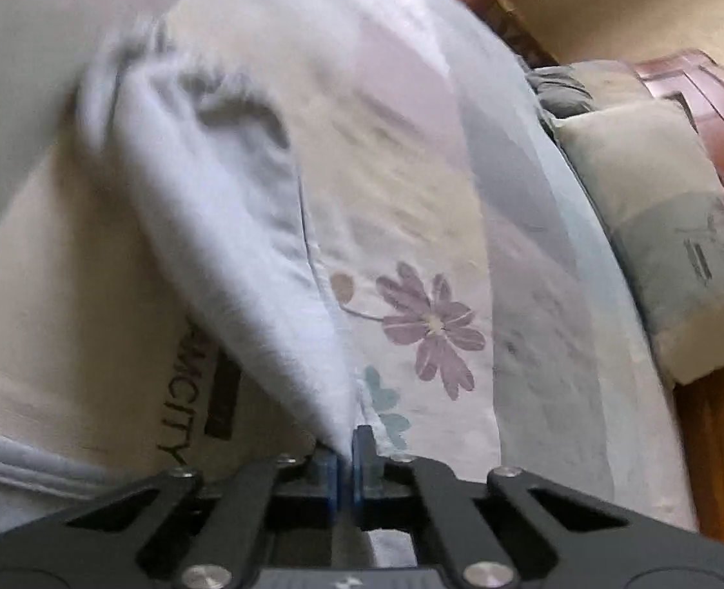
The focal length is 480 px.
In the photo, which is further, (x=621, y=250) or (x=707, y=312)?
(x=621, y=250)

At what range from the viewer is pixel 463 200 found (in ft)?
1.49

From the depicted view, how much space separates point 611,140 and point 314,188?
86.6 cm

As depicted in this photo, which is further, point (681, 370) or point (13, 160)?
point (681, 370)

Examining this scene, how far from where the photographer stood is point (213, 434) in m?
0.18

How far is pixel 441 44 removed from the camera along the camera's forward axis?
0.71m

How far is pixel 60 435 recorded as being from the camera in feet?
0.46

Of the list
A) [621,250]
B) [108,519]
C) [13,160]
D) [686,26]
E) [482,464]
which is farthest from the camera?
[686,26]

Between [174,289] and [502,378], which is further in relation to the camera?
[502,378]

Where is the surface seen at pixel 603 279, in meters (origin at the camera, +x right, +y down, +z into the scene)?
(0.396, -0.030, 0.723)

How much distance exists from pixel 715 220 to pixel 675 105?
0.36m

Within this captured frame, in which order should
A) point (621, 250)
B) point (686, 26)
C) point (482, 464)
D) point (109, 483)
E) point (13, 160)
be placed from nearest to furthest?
1. point (109, 483)
2. point (13, 160)
3. point (482, 464)
4. point (621, 250)
5. point (686, 26)

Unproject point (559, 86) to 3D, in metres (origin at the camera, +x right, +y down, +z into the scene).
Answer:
(0.529, -0.561, 1.128)

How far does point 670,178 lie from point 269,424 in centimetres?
95.6

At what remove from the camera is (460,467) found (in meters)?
0.29

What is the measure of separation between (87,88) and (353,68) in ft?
0.95

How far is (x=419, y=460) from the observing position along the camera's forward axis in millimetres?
105

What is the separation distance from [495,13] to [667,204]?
4.148 ft

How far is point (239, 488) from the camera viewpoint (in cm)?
8.6

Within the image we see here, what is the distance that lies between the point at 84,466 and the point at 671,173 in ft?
3.43

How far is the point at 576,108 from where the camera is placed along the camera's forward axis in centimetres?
106.8

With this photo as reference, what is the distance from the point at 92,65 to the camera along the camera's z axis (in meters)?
0.20

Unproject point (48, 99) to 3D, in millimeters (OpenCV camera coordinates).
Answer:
(-156, -101, 190)
